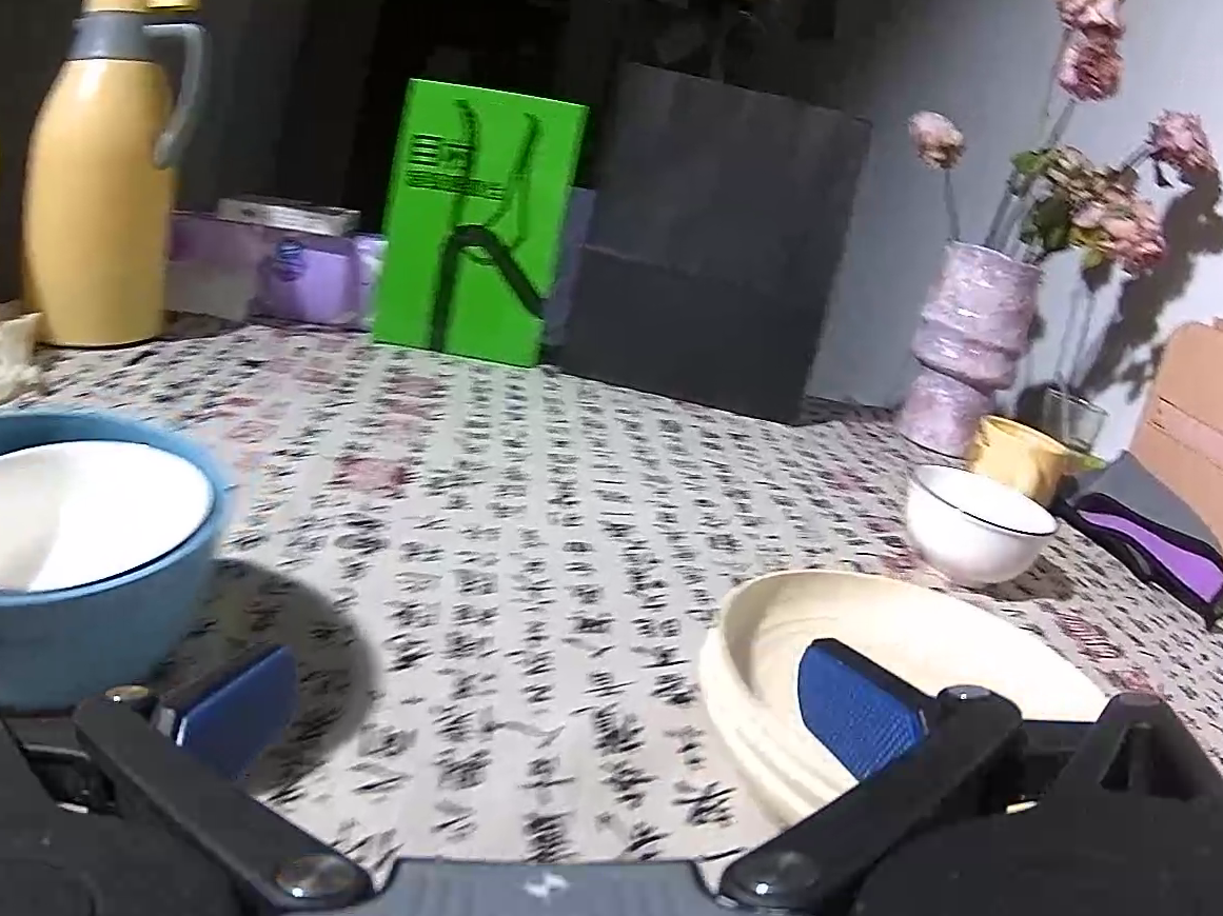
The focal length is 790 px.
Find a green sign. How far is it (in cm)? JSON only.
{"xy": [486, 162], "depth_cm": 74.5}
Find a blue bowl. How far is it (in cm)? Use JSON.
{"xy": [35, 652], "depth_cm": 19.3}
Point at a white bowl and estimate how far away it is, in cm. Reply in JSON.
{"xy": [971, 523], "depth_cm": 45.8}
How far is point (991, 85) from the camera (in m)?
1.34
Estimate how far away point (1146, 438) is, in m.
0.72
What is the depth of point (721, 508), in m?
0.55
